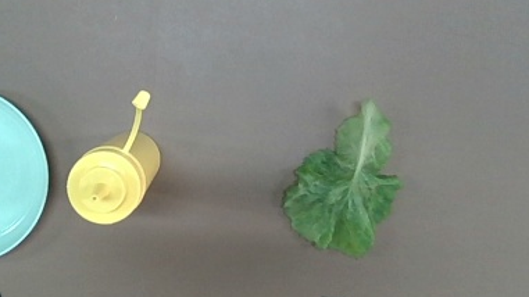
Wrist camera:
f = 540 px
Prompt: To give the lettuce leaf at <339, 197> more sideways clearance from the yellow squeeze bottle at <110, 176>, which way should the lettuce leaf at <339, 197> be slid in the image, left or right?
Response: right

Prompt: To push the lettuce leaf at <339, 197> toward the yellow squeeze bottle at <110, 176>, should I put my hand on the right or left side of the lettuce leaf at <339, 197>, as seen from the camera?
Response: right

